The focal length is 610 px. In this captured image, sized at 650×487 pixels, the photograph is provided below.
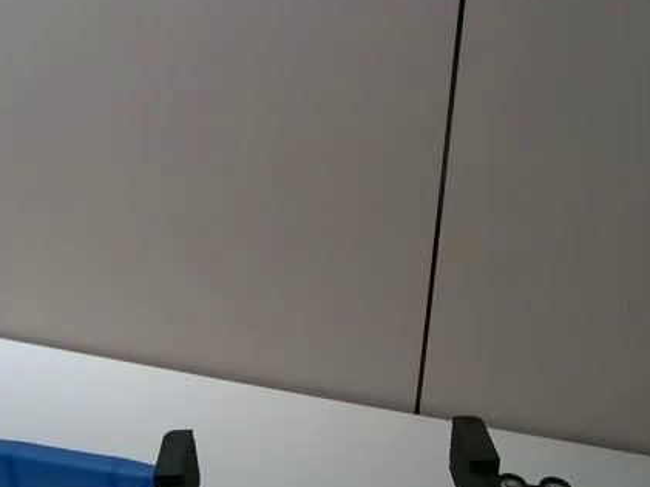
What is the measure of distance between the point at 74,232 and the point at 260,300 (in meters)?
0.21

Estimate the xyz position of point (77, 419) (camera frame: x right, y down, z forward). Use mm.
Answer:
(-224, 160, 533)

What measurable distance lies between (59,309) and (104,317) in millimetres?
57

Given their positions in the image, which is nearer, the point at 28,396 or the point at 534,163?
the point at 534,163

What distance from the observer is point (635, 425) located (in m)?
0.52

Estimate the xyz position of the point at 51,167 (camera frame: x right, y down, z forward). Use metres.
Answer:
(-0.272, -0.075, 0.602)

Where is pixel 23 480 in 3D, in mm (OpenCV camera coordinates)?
(-200, 156, 384)

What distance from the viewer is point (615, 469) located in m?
0.50

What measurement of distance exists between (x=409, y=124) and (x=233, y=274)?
0.22 m

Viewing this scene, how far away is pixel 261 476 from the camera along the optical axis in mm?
473

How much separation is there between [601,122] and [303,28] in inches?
9.38

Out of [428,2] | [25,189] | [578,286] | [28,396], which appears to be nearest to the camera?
[428,2]

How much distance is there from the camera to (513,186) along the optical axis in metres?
0.49

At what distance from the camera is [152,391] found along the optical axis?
578mm

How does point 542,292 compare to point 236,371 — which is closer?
point 542,292

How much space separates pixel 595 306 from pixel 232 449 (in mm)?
323

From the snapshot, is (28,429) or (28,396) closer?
(28,429)

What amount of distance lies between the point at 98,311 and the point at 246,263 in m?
0.19

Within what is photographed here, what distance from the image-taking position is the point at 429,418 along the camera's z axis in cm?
55.9

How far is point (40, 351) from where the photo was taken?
645 mm

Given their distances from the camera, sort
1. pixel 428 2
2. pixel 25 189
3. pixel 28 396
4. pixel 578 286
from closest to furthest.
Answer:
pixel 428 2, pixel 578 286, pixel 28 396, pixel 25 189

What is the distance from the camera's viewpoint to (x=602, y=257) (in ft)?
1.59

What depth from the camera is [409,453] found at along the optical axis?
508 mm
